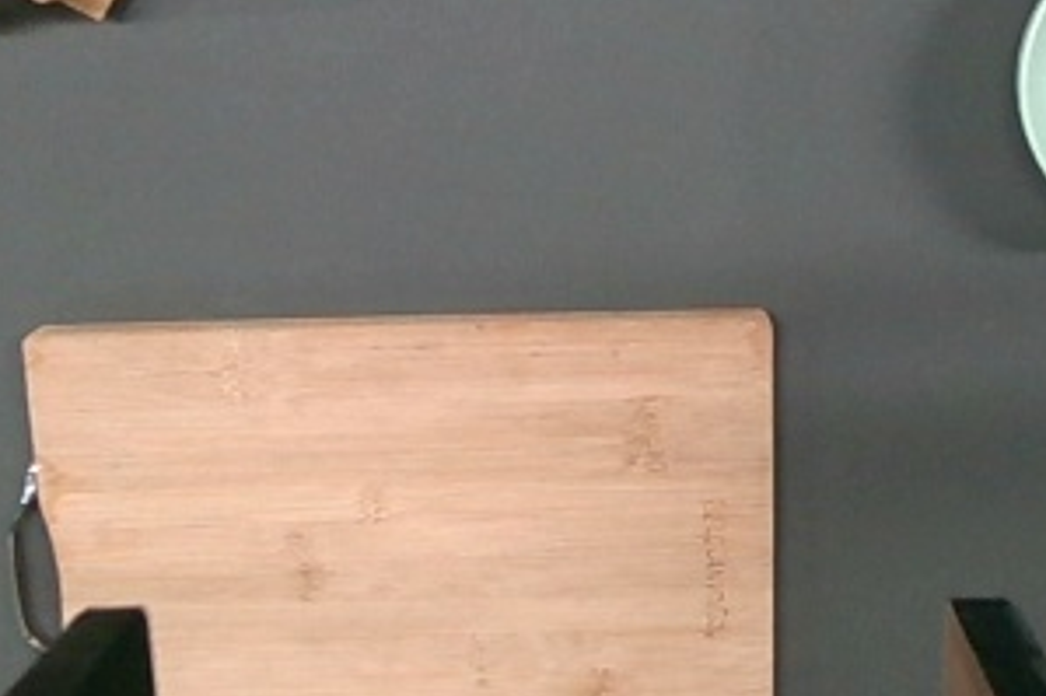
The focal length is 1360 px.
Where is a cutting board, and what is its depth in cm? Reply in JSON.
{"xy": [446, 557], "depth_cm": 61.4}
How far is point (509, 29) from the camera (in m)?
0.587
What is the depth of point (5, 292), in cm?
60.1
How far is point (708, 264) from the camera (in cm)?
60.7
